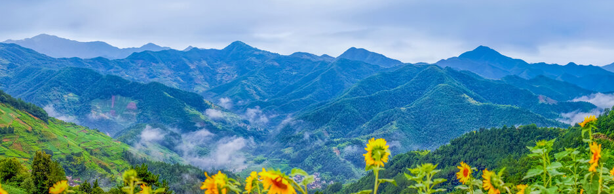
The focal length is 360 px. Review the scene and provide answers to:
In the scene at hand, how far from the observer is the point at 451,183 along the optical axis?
247 feet

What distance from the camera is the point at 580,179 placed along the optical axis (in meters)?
3.91

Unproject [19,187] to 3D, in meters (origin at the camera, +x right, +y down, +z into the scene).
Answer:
(-29.76, 9.37, 39.87)

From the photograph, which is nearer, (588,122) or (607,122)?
(588,122)

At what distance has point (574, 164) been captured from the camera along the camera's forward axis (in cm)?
314

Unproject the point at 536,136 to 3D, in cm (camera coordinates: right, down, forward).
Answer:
(5021, 868, 7569)

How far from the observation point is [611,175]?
4.19 metres

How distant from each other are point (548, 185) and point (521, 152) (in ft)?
256

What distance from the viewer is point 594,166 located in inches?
107

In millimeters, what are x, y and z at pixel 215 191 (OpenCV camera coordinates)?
(-596, 618, 2428)

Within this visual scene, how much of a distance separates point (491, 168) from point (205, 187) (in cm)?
8360

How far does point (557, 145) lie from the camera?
53767mm

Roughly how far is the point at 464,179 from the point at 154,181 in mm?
22010

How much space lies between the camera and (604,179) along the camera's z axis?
12.2 ft

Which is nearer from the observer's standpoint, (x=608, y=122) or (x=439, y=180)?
(x=439, y=180)

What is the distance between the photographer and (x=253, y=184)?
9.20 ft

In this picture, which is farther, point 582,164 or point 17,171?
point 17,171

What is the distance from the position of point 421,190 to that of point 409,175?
0.53 ft

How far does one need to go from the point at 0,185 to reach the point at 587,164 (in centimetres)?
503

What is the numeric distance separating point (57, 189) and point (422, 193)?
9.30 feet

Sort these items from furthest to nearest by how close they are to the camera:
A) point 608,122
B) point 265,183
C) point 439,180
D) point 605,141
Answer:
point 608,122, point 605,141, point 439,180, point 265,183

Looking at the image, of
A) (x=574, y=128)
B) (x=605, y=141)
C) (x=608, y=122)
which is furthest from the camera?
(x=574, y=128)

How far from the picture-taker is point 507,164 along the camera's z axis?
200ft
